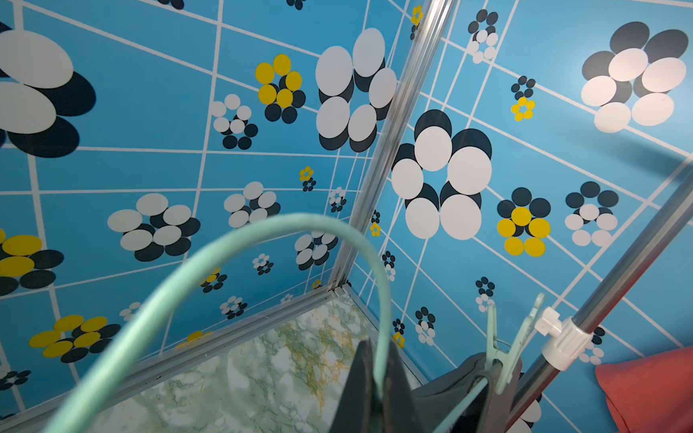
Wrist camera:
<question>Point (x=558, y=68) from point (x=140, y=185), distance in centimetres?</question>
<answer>65.0 cm</answer>
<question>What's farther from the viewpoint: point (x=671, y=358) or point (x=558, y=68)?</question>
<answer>Point (x=558, y=68)</answer>
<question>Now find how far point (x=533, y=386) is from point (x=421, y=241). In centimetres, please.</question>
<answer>35.1 cm</answer>
